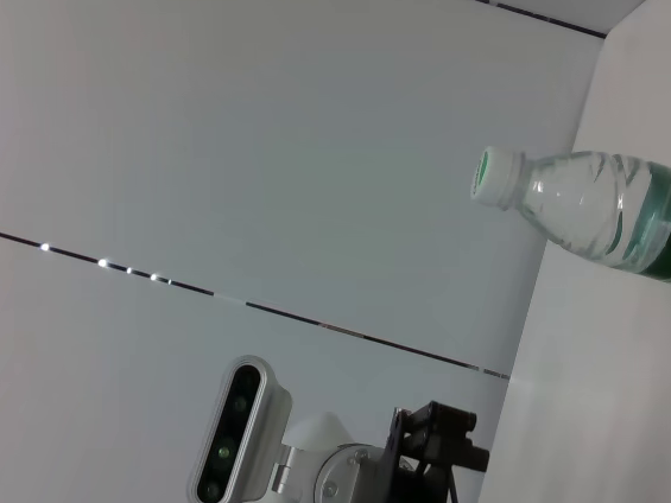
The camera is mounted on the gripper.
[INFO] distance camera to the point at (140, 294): 81.0 cm
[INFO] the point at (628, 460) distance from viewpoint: 50.8 cm
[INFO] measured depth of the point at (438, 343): 82.8 cm
